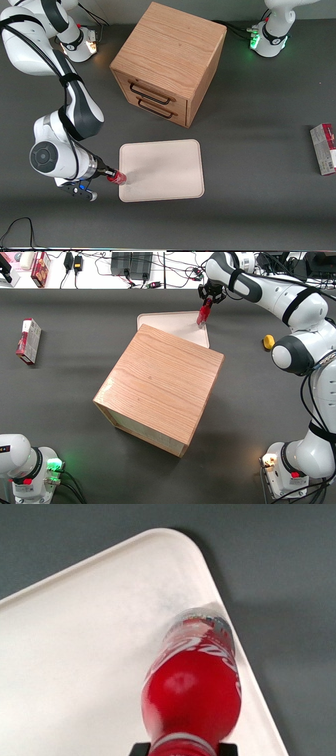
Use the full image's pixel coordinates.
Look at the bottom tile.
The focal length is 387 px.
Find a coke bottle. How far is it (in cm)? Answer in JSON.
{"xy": [191, 683], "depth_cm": 17.7}
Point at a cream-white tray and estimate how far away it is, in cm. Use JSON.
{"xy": [29, 693], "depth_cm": 34.3}
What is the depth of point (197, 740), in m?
0.141
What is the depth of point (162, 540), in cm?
30.2
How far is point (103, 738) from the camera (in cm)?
34.8
